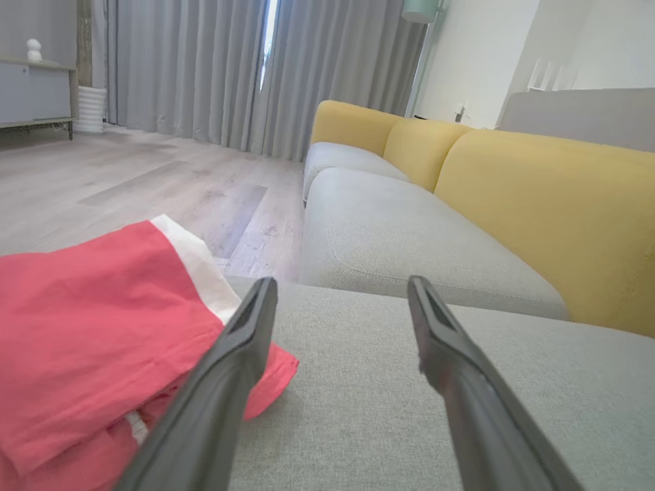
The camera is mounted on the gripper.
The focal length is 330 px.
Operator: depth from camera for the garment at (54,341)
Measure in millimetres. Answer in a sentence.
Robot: Looking through the camera, the garment at (54,341) is about 172 mm away.
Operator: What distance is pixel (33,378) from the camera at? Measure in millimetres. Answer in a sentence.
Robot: Pixel (33,378) is at a depth of 154 mm.
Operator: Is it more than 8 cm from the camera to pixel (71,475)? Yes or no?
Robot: Yes.
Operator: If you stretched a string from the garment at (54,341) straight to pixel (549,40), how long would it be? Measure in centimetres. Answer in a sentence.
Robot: The estimated distance from pixel (549,40) to the garment at (54,341) is 215.1 cm.
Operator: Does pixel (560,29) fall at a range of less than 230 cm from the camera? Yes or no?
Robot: Yes.
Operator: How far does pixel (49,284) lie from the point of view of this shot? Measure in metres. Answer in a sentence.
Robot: Pixel (49,284) sits 0.199 m from the camera.
